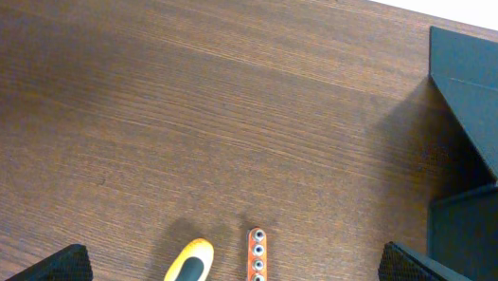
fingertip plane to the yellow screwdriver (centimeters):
10
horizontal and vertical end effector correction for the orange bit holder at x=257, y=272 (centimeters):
right by 2; down by 14
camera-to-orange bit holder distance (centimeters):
26
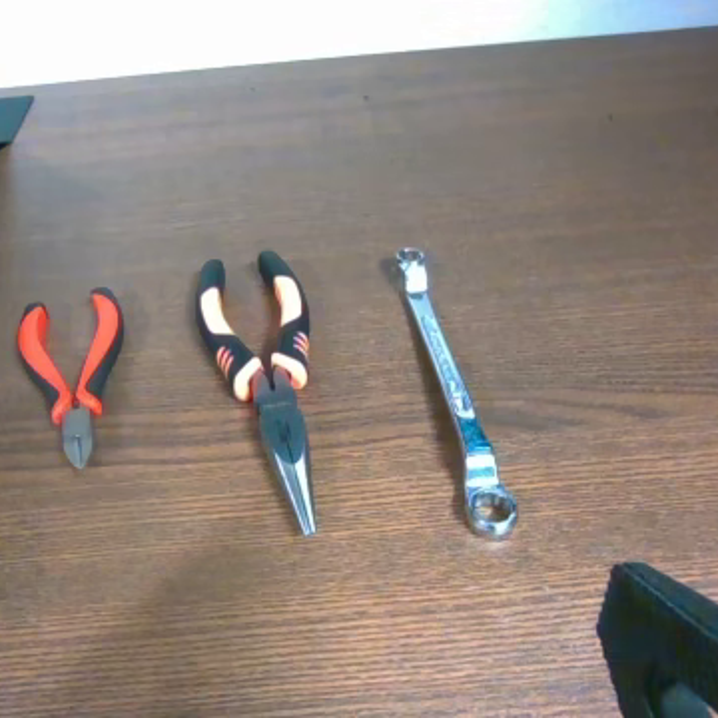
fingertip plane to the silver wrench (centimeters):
19
